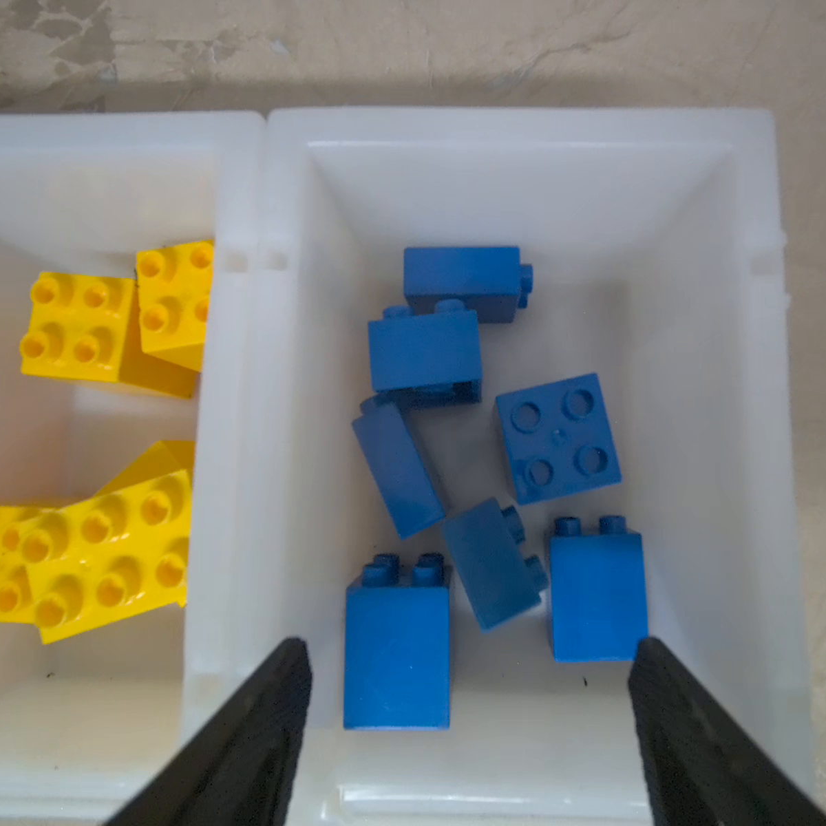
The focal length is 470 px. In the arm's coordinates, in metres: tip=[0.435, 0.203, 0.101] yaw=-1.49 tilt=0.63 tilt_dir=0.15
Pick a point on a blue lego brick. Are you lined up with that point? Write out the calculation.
Blue lego brick: pixel (398, 609)
Where the gripper would land if lowered straight down: (473, 615)
Gap right in the image ≈ -0.023 m
Gap up in the image ≈ 0.001 m
Image right, in the arm's axes = (cos(yaw), sin(yaw)) = (cos(-1.49), sin(-1.49)) = (0.081, -0.997)
Image up, in the arm's axes = (-sin(yaw), cos(yaw)) = (0.997, 0.081)
Move = gap right × image right + gap up × image up = -0.023 × (0.081, -0.997) + 0.001 × (0.997, 0.081) = (-0.001, 0.023) m
Goal = tip + move = (0.435, 0.203) + (-0.001, 0.023) = (0.434, 0.226) m
Distance to move = √((-0.001)² + 0.023²) = 0.023 m
Lined up (within 0.02 m)? 0.023 ≥ 0.02, so no
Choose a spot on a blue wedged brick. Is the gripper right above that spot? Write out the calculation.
Blue wedged brick: pixel (411, 491)
Where the gripper would land if lowered straight down: (473, 615)
Gap right in the image ≈ -0.019 m
Gap up in the image ≈ 0.034 m
Image right, in the arm's axes = (cos(yaw), sin(yaw)) = (cos(-1.49), sin(-1.49)) = (0.081, -0.997)
Image up, in the arm's axes = (-sin(yaw), cos(yaw)) = (0.997, 0.081)
Move = gap right × image right + gap up × image up = -0.019 × (0.081, -0.997) + 0.034 × (0.997, 0.081) = (0.032, 0.022) m
Goal = tip + move = (0.435, 0.203) + (0.032, 0.022) = (0.467, 0.225) m
Distance to move = √(0.032² + 0.022²) = 0.039 m
Lined up (within 0.02 m)? 0.039 ≥ 0.02, so no
